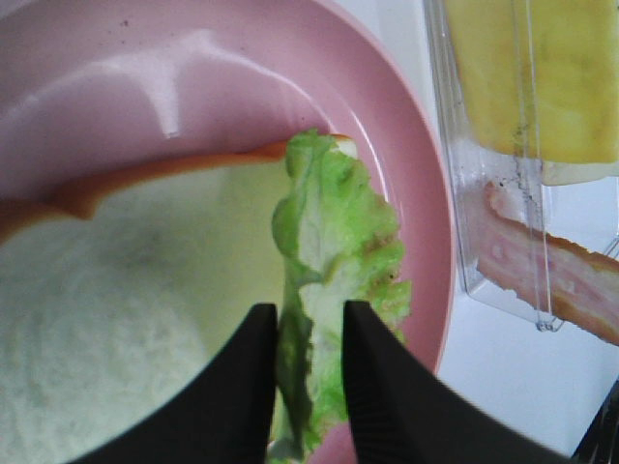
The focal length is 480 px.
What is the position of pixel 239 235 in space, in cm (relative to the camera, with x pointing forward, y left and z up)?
(14.2, 2.0, -0.7)

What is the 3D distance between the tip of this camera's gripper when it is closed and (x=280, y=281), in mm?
36

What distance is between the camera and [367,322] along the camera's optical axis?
0.108 metres

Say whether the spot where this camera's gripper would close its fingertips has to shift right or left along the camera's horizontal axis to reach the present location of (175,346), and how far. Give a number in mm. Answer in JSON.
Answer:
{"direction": "left", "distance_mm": 37}

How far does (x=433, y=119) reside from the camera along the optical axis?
0.254m

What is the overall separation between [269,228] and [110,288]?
4.9 centimetres

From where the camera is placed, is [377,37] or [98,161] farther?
[377,37]

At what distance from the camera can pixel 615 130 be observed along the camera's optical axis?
0.637 ft

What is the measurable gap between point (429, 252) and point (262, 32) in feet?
0.392

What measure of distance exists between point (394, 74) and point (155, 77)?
83 mm

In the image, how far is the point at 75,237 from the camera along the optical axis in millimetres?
117

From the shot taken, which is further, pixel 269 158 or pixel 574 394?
pixel 574 394

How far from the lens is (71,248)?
117 millimetres

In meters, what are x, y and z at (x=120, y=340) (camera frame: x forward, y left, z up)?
(0.126, 0.049, -0.034)

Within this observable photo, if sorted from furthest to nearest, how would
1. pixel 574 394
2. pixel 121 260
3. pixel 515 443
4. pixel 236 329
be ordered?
1. pixel 574 394
2. pixel 121 260
3. pixel 236 329
4. pixel 515 443

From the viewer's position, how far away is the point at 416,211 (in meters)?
0.209

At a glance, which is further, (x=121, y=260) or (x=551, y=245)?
(x=551, y=245)

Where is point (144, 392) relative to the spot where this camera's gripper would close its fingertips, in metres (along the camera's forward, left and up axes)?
(0.012, 0.045, -0.018)

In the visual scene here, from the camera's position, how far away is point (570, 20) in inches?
7.47

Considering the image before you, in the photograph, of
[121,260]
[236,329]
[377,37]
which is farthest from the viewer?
[377,37]

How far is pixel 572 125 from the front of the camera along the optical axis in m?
0.204

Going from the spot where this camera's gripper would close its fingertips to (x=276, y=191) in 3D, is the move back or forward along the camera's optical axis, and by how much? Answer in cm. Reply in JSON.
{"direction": "forward", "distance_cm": 2.9}

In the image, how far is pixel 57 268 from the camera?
0.115 meters

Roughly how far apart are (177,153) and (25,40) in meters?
0.051

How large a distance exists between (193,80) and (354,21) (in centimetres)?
5.6

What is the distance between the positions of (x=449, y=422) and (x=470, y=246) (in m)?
0.220

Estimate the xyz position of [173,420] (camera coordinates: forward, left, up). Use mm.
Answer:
(70, 19, -31)
